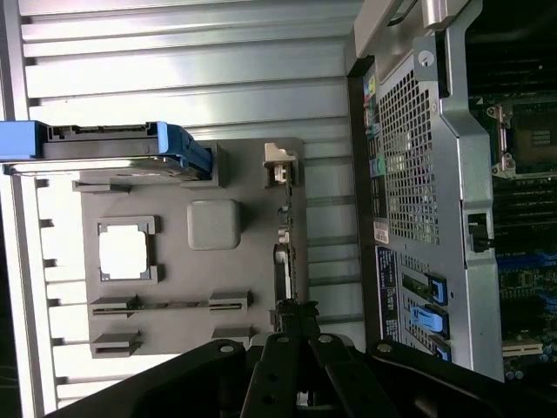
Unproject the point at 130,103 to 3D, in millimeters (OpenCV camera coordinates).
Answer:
(-146, -109, 338)

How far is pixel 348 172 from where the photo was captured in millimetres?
341

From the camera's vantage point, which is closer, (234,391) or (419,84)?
(234,391)

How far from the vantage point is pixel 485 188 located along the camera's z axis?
0.570 feet

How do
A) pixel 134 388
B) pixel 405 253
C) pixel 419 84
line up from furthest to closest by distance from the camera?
pixel 405 253 > pixel 419 84 > pixel 134 388

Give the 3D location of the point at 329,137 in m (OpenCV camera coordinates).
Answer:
(0.051, -0.075, 0.339)

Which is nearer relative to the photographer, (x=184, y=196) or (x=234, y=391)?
(x=234, y=391)

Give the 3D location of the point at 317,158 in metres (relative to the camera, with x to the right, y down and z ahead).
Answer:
(0.039, -0.054, 0.341)

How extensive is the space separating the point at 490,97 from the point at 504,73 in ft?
0.084

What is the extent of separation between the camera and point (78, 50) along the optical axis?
0.336 metres

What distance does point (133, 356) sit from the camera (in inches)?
13.57

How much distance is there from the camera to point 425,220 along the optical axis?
0.219 meters

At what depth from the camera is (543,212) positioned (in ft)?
1.065

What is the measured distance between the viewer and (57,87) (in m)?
0.338

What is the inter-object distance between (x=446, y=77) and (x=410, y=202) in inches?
3.41

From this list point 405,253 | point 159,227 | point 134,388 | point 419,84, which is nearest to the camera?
point 134,388

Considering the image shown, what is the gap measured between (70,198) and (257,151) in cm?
19.4

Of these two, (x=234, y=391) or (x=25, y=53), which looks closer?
(x=234, y=391)

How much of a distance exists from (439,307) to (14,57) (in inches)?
17.14

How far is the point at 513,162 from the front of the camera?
31.8 centimetres

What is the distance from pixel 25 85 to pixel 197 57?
17.3 cm

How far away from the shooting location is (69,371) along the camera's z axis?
13.71 inches

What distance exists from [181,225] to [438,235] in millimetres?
229
